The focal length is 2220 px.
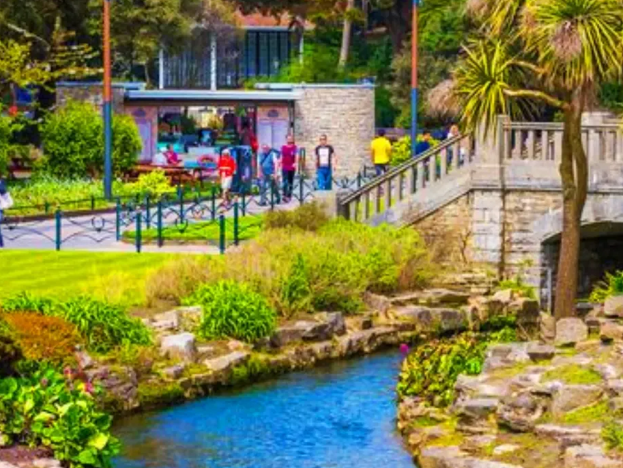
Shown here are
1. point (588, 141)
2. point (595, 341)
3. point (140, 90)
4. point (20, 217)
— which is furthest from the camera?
point (140, 90)

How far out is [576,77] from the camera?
117ft

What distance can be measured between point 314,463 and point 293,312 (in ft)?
30.7

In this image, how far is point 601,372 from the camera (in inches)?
1145

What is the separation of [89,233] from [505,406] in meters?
19.4

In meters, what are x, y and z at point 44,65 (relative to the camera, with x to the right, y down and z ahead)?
(-7.79, -4.92, 65.21)

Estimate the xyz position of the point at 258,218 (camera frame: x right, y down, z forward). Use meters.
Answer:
(-1.14, -0.32, 47.97)

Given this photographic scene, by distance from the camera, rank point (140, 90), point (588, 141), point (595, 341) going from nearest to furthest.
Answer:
1. point (595, 341)
2. point (588, 141)
3. point (140, 90)

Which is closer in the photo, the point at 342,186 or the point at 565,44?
the point at 565,44

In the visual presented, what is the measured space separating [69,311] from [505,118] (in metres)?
11.8

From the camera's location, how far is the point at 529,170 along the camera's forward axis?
140 ft

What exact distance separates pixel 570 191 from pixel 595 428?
35.2 feet

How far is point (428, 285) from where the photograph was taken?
41797 millimetres

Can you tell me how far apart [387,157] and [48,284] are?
1812cm

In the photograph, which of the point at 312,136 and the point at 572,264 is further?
the point at 312,136

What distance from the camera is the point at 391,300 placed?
4018cm

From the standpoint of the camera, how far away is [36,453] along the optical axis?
87.3 feet

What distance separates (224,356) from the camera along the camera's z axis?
34.9m

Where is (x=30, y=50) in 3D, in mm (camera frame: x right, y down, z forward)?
(-8542, -5587, 68063)

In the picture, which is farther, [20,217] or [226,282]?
[20,217]

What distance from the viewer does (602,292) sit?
37.8 metres

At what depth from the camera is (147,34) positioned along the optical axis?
224ft

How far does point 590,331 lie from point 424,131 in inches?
1670
